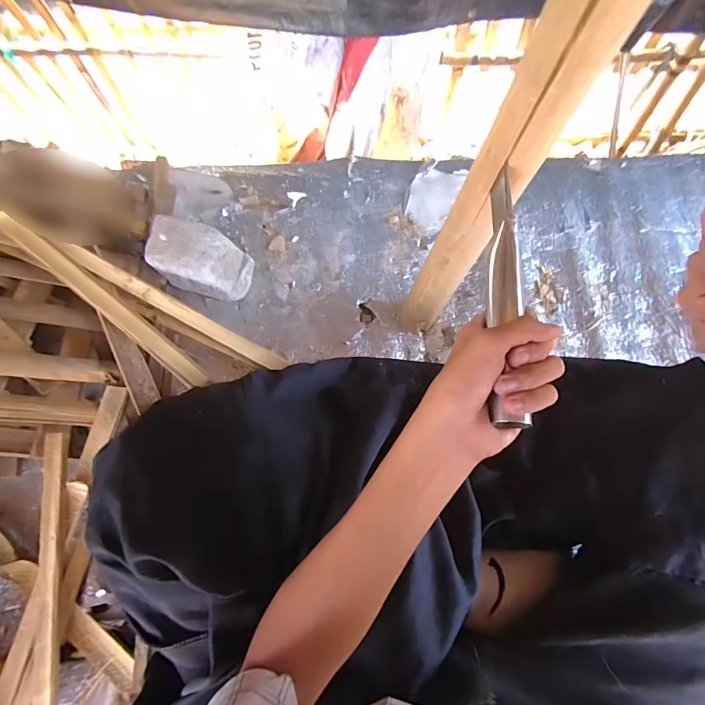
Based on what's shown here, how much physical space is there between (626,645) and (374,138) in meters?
1.30

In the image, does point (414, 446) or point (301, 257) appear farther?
point (301, 257)

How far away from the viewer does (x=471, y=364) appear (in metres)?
0.28

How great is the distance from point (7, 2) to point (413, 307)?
1485 millimetres

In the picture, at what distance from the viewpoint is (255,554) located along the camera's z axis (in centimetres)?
36.3

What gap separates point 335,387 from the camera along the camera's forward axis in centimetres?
57.2

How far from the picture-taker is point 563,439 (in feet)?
1.52

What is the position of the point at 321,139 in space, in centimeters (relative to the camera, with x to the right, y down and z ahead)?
(-10.1, -70.0, 127.2)

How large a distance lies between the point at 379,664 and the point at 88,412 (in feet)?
1.59

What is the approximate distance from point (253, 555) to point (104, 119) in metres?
1.87

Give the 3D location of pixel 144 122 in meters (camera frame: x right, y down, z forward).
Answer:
(-0.806, -0.892, 1.502)

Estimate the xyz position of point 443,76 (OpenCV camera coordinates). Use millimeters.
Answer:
(283, -863, 1211)

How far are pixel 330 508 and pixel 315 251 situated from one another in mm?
471

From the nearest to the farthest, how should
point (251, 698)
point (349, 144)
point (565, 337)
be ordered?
1. point (251, 698)
2. point (565, 337)
3. point (349, 144)

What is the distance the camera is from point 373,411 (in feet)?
1.78

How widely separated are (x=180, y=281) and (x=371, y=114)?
0.86 metres

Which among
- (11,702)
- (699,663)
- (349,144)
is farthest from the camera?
(349,144)

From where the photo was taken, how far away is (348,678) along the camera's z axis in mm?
357

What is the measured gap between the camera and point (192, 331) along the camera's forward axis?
1.992 feet

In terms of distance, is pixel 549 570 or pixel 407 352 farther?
pixel 407 352

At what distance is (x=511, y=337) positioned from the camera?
0.29 meters

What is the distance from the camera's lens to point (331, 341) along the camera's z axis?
2.148 ft
